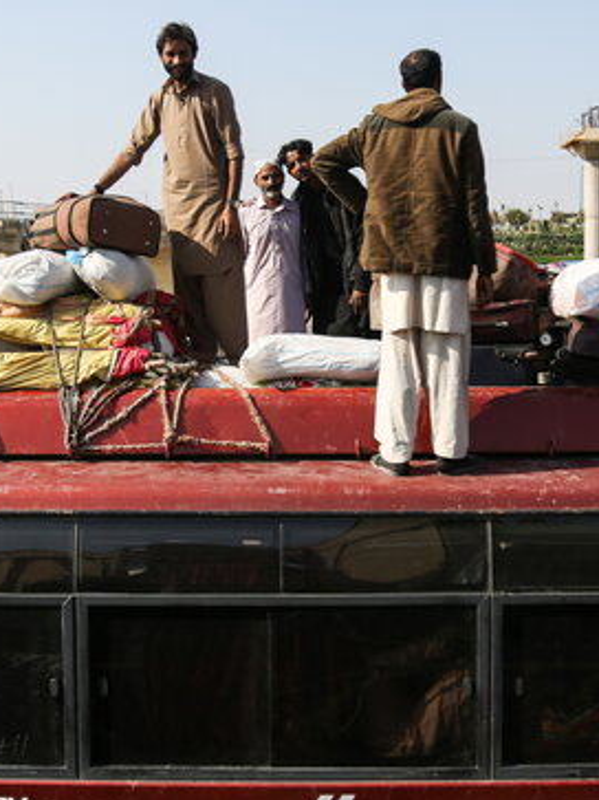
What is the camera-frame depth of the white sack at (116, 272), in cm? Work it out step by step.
Edges: (75, 273), (154, 274)
Real size parallel to the image plane ≈ 26.0 cm
Size in the image = √((154 - 75)² + (274 - 273)²) = 79 px
Focal length ≈ 1350 px
Distance = focal length · real size / size in the image = 1350 · 26.0 / 79 = 444.3 cm
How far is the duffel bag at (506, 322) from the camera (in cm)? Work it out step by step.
Edges: (471, 321), (552, 321)
Real size parallel to the image plane ≈ 28.4 cm
Size in the image = 552 - 471 = 81 px
Distance = focal length · real size / size in the image = 1350 · 28.4 / 81 = 473.3 cm
